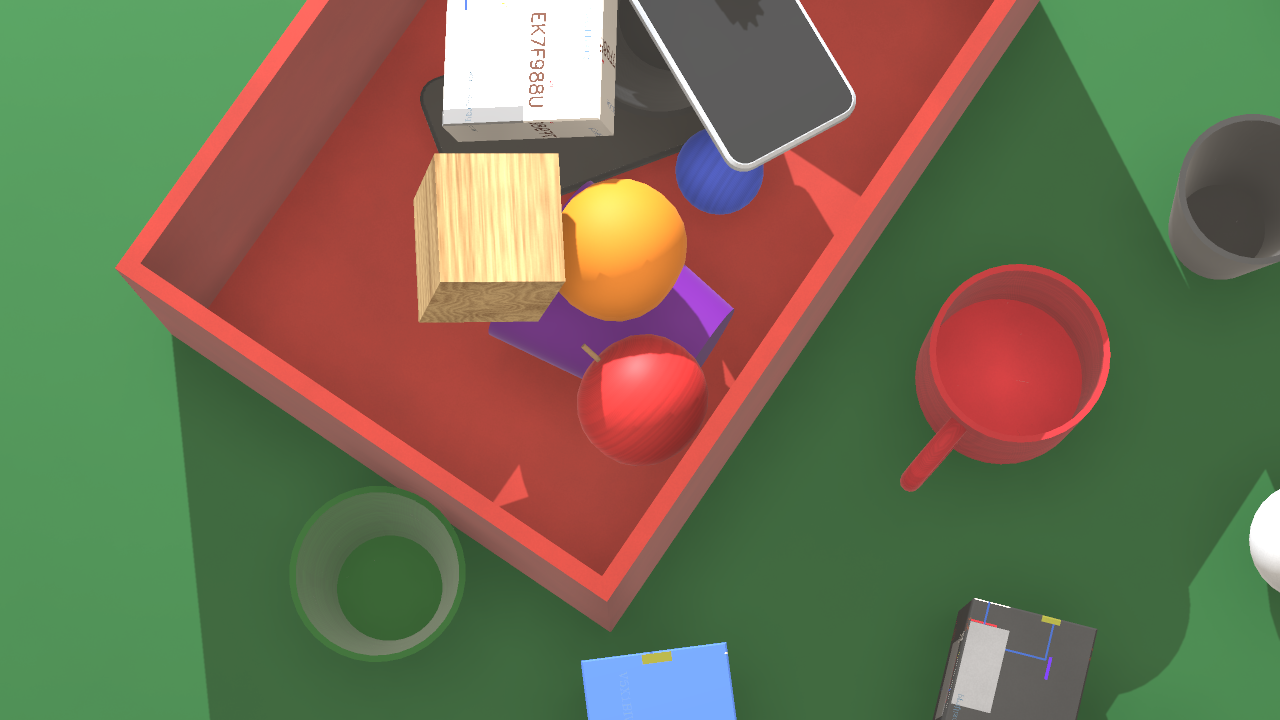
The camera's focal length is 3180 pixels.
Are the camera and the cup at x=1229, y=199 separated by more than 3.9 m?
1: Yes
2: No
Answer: 2
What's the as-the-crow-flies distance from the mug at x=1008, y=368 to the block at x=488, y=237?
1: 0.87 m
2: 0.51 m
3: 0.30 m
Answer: 3
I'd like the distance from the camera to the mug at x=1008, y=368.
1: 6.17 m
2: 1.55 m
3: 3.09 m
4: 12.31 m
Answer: 2
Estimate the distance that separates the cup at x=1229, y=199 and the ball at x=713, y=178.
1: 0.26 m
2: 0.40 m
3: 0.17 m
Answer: 1
